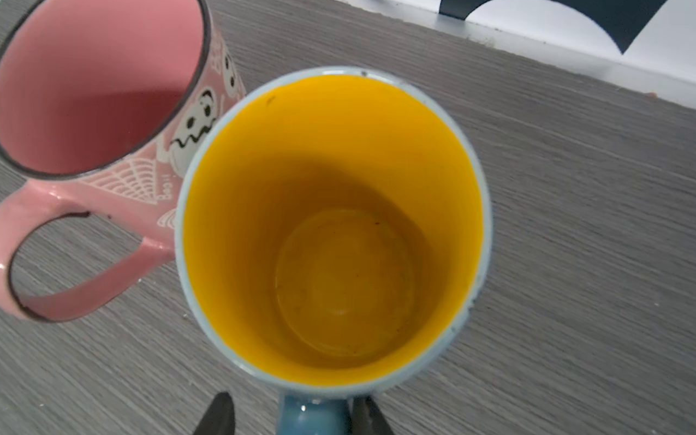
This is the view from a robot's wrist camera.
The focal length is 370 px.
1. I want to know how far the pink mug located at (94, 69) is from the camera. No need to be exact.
about 14 centimeters
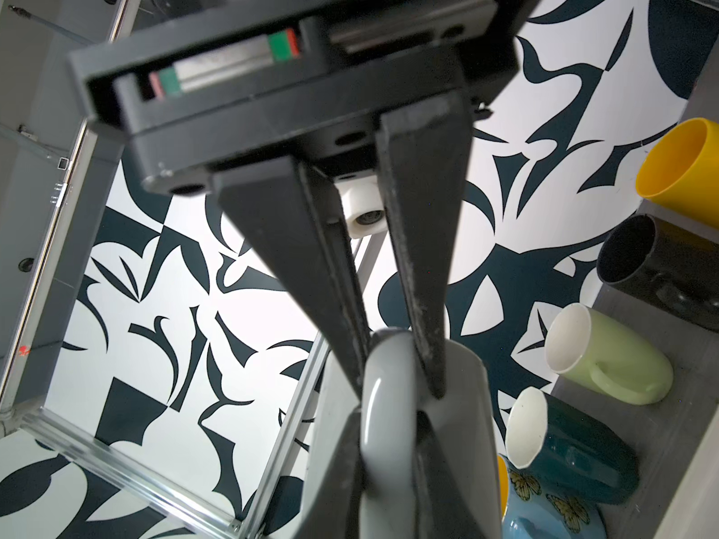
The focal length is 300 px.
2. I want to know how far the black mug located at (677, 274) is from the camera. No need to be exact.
about 26 centimeters
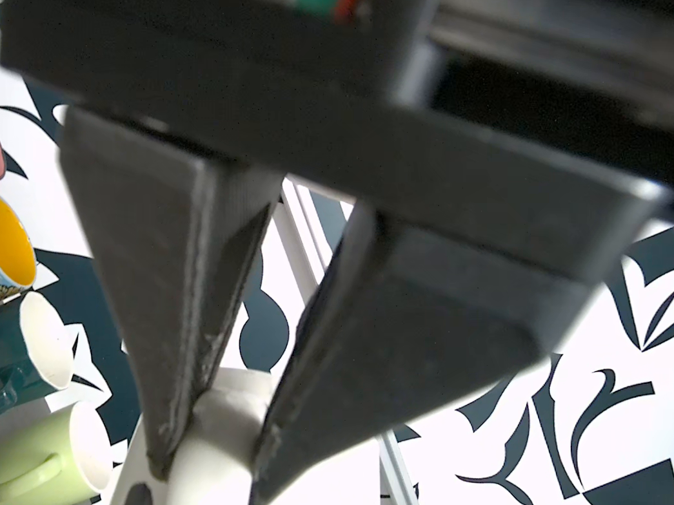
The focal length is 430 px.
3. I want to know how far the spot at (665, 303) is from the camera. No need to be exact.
about 78 centimeters
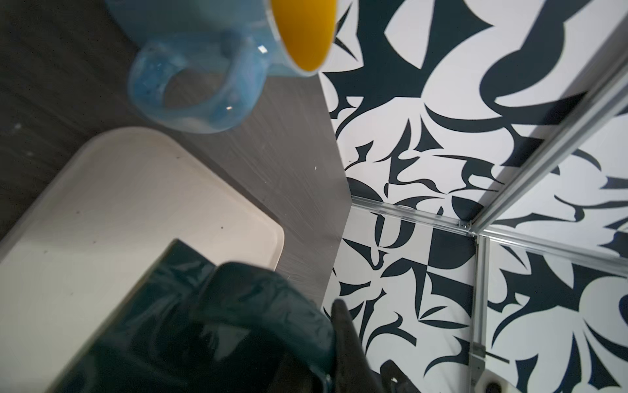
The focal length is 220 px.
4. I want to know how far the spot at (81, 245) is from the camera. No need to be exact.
about 14 centimeters
